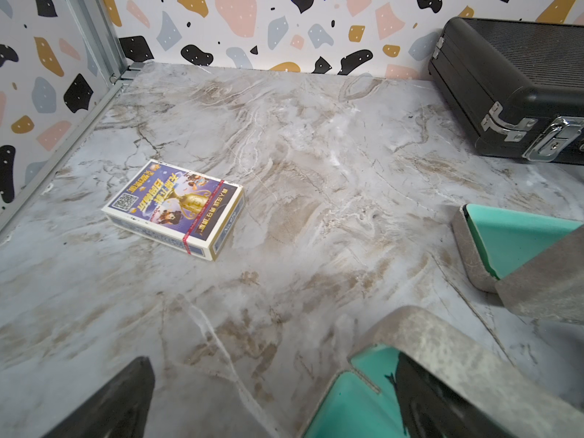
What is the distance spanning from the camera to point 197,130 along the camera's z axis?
26.8cm

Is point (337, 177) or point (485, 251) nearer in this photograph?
point (485, 251)

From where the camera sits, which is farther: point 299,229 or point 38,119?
point 38,119

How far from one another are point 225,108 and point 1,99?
230 millimetres

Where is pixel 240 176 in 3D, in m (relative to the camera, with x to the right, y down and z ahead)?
(-0.049, -0.037, 0.230)

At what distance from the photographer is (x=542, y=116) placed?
238 mm

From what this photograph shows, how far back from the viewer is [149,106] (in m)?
0.291

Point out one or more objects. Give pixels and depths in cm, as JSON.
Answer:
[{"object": "card box", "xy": [173, 208], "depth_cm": 17.6}]

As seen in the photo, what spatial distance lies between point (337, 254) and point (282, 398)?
9.5 centimetres

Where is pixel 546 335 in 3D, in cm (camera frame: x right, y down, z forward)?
(16.2, 7.0, 16.9)

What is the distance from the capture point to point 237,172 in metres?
0.233

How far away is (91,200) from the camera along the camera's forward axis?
198 millimetres

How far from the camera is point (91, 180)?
21.1cm

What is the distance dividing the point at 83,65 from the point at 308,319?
452mm

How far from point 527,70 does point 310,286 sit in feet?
0.938

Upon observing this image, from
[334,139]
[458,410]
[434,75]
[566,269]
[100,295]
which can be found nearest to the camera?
[458,410]

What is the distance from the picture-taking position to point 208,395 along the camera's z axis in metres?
0.127

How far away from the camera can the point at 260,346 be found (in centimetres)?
14.4
